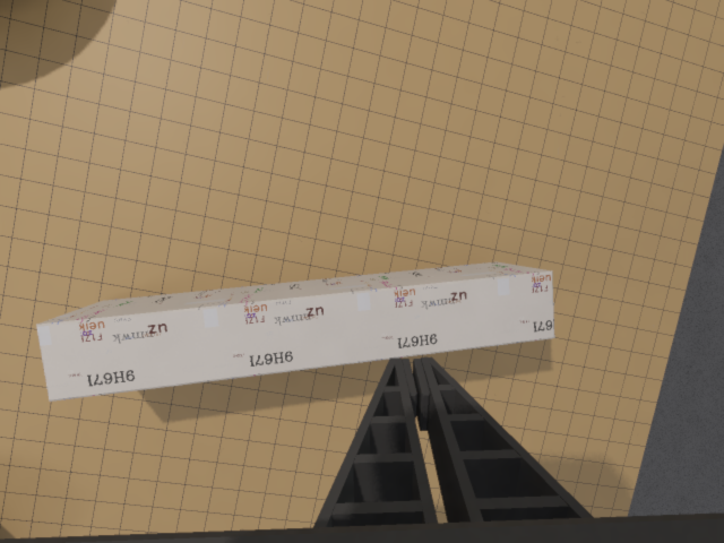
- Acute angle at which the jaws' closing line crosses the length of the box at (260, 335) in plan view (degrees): 4
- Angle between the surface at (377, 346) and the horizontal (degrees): 0
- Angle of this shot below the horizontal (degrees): 80
